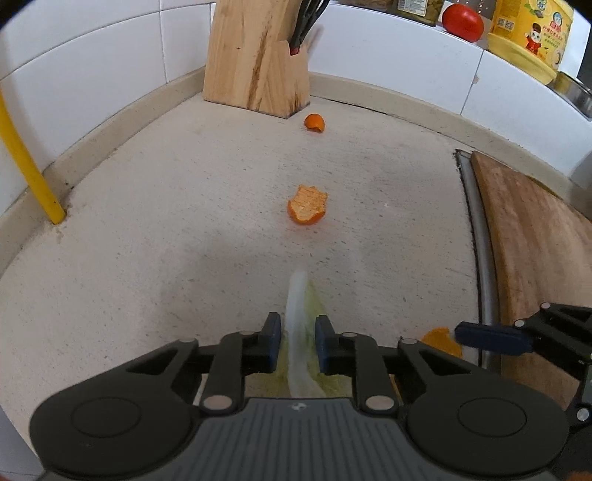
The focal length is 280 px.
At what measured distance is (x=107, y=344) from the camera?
0.15 m

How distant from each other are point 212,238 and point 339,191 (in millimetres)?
125

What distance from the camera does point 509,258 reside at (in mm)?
194

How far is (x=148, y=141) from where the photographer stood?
0.969 ft

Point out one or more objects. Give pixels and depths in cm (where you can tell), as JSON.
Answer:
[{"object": "pale bench", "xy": [148, 259], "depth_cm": 19.4}, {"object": "lettuce leaf", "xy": [297, 332], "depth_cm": 15.8}, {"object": "wooden cutting board", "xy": [537, 251]}, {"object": "wooden knife block", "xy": [254, 63], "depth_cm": 29.1}]

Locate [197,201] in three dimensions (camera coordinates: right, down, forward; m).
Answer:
(-0.090, -0.051, 0.234)

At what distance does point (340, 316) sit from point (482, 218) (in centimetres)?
20.1

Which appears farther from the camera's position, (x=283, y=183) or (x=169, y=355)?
(x=283, y=183)

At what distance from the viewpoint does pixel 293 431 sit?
1.95 inches

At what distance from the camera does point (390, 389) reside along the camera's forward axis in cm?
6.4

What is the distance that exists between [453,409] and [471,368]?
0.02 meters

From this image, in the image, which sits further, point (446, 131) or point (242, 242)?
point (446, 131)

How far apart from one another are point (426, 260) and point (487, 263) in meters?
0.07

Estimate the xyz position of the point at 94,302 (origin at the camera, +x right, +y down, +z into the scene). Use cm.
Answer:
(-15.3, 3.3, 16.6)

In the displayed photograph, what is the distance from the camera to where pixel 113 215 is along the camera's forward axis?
0.22 meters

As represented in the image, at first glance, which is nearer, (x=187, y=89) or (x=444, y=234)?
(x=444, y=234)

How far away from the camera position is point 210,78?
33.5 centimetres

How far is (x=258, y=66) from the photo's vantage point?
0.29 metres
